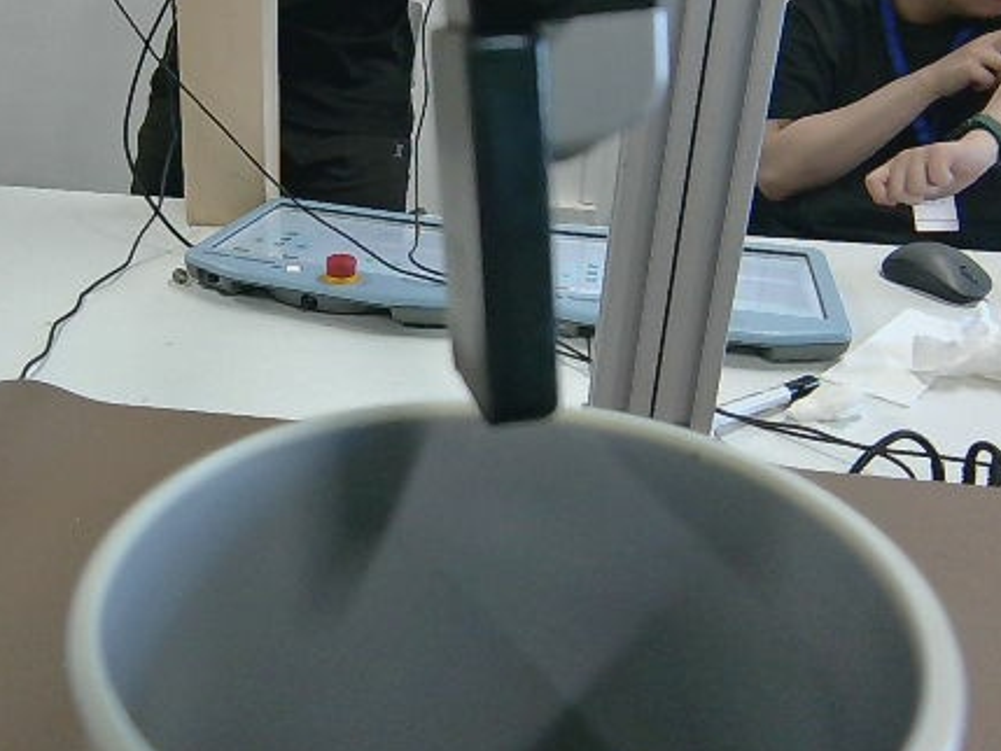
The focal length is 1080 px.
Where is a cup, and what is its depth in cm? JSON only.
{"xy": [409, 626], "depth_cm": 14.5}
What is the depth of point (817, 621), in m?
0.124
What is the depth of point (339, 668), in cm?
14.1
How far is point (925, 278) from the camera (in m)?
1.089
